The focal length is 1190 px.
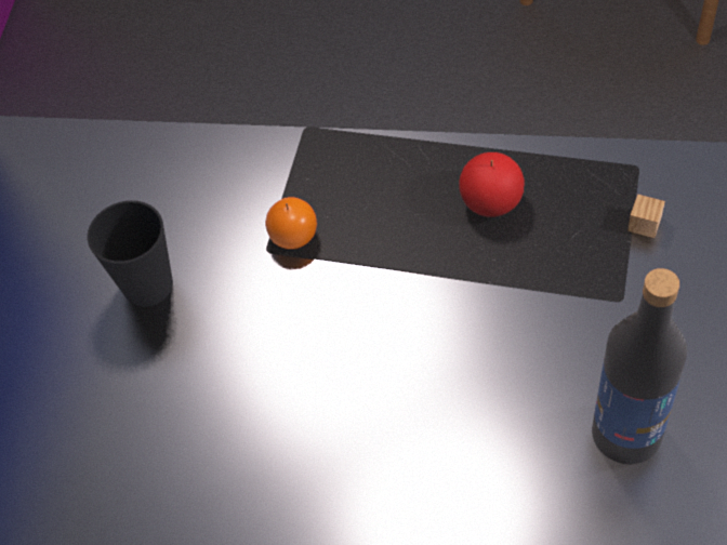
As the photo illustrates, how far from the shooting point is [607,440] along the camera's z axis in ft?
4.153

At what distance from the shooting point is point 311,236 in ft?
4.779

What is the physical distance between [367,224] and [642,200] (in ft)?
1.101

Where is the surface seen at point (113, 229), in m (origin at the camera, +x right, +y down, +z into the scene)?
(-0.297, -0.051, 1.417)

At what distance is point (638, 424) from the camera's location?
1208 millimetres

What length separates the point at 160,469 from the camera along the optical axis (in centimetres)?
132.8

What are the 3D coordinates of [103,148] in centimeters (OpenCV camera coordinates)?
(-34.8, -16.6, 159.6)

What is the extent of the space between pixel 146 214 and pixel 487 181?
15.99 inches

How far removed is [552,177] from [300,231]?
33.0 centimetres

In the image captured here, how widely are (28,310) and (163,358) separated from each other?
190 millimetres

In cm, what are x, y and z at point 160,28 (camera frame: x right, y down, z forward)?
(-44.5, -53.6, 262.0)

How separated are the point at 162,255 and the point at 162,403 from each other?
0.563 feet

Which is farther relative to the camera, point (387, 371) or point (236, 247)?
point (236, 247)

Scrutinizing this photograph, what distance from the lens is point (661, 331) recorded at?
1100 mm

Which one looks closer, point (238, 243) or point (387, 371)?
point (387, 371)

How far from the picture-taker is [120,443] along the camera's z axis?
135.0 cm

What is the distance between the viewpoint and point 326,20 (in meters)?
2.594

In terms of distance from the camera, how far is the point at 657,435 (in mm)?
1243

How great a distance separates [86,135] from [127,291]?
29.8cm

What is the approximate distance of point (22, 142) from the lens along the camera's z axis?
1.614m
